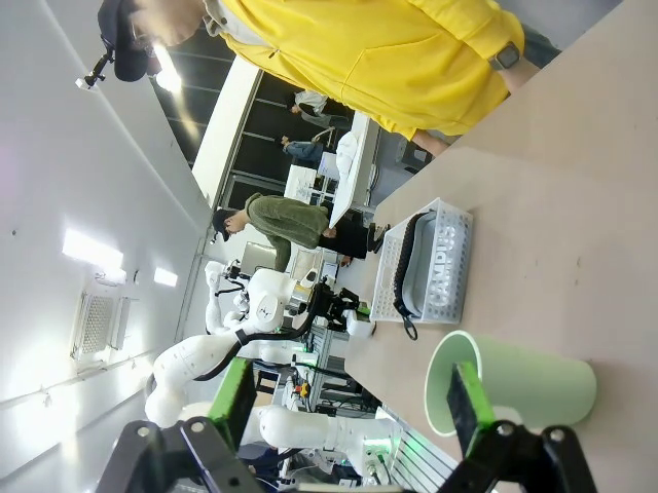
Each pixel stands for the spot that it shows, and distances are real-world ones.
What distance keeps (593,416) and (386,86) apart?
2.101 feet

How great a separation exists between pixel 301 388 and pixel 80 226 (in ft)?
6.415

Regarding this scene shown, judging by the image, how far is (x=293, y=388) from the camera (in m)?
2.661

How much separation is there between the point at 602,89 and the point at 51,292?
2.759 meters

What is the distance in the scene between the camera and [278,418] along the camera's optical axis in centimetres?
92.2

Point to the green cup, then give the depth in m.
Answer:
(525, 386), 0.253 m

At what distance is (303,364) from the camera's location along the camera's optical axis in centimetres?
233.4

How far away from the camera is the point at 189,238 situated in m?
5.046

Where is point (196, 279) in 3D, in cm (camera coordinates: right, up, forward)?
(-196.5, -36.8, 526.6)

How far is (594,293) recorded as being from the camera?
312mm

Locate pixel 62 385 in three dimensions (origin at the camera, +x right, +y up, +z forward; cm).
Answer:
(-196.8, -96.2, 211.7)

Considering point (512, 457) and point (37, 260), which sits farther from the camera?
point (37, 260)

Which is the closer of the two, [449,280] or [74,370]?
[449,280]

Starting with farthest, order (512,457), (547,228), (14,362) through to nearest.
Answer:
(14,362), (547,228), (512,457)

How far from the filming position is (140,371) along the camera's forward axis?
12.565ft

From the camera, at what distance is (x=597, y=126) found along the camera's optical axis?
33.4 cm

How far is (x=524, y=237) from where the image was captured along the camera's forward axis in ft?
1.494

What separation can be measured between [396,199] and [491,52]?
603mm
